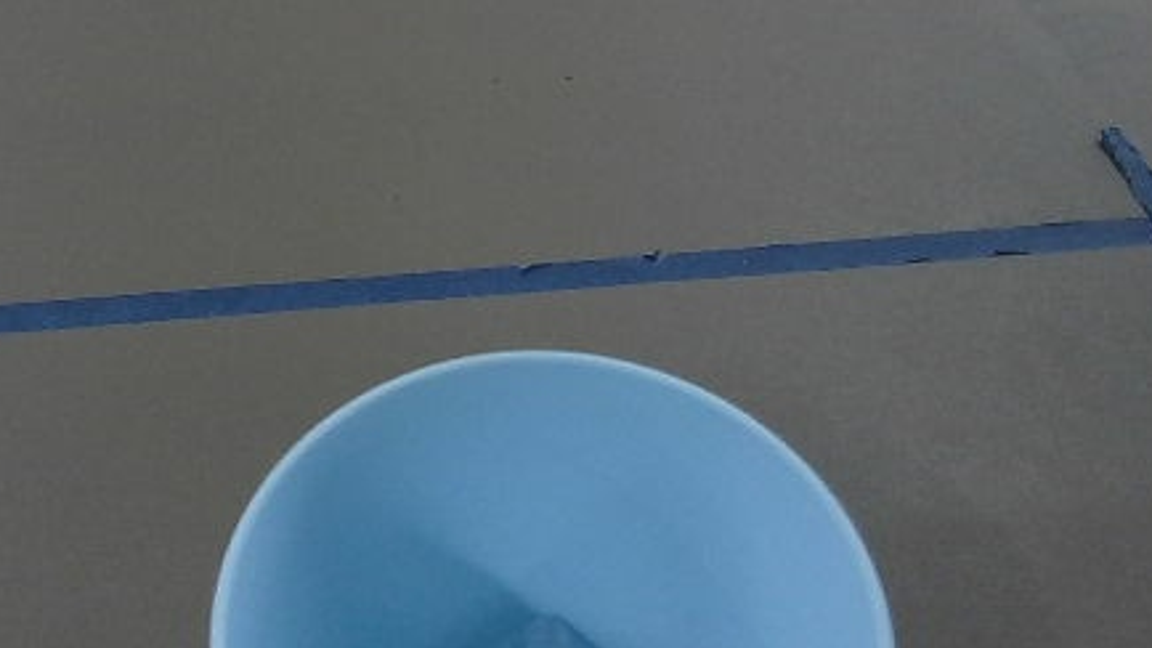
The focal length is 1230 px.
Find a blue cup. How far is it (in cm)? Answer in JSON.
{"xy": [481, 492], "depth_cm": 18.0}
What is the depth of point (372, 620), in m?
0.176
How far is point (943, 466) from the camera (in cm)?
26.1
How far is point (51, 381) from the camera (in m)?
0.279
